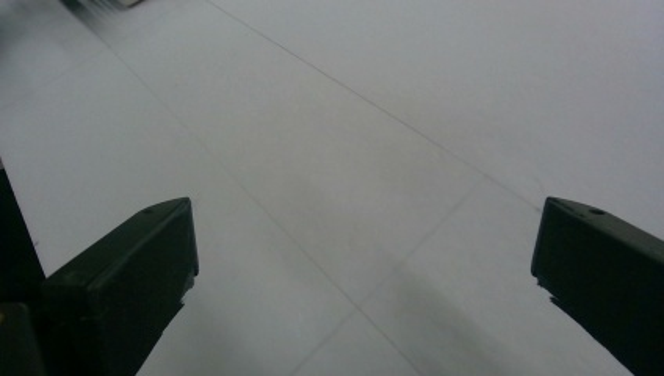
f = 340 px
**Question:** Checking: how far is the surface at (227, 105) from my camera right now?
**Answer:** 230 millimeters, roughly.

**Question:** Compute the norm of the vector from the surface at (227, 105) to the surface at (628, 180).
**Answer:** Straight line: 229 millimeters.

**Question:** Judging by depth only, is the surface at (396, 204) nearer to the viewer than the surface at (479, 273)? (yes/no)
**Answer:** no

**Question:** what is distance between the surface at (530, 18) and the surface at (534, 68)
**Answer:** It comes to 51 millimeters.

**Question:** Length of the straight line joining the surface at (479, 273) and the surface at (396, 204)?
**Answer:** I get 49 millimeters.

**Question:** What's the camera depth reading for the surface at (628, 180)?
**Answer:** Around 161 millimeters.

